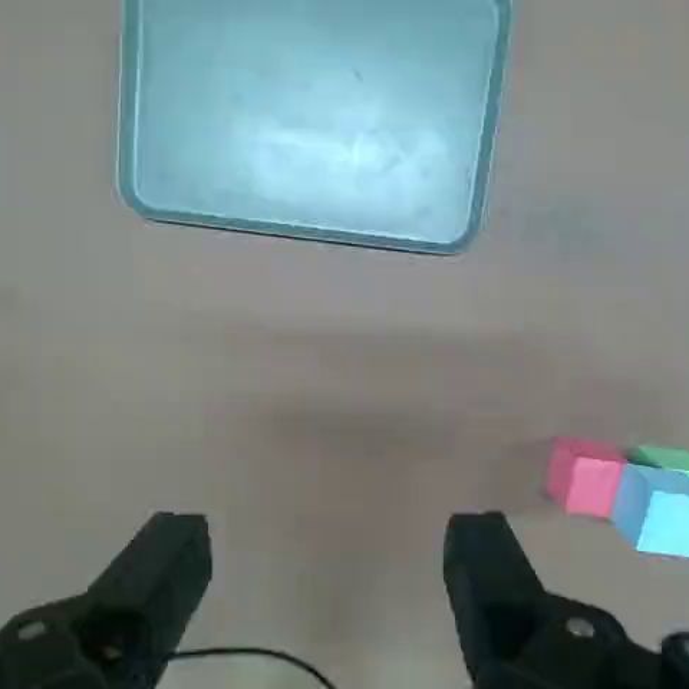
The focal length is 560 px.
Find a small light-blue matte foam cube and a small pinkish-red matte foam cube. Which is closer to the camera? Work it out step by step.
Small light-blue matte foam cube: pixel (665, 513), depth ~ 49.0 cm
Small pinkish-red matte foam cube: pixel (584, 467), depth ~ 54.3 cm
Comparison: 49.0 < 54.3
Closer: small light-blue matte foam cube
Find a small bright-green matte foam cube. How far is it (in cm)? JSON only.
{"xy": [648, 455], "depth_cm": 58.0}
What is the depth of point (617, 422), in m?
0.597
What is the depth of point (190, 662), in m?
0.646
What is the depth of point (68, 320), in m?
0.559
